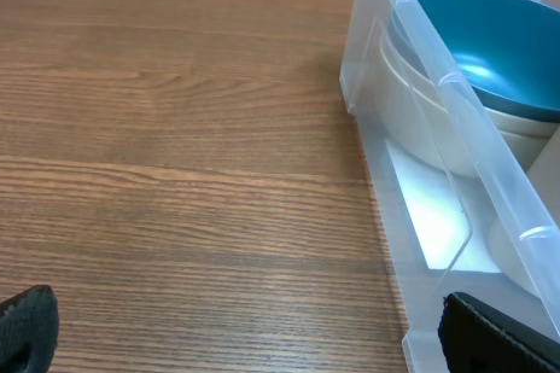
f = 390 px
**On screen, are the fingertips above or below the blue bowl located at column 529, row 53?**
Below

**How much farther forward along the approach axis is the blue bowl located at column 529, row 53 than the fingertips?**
Approximately 27.7 centimeters

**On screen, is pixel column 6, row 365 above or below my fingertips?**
Below

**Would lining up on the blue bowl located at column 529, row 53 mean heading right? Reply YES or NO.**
YES

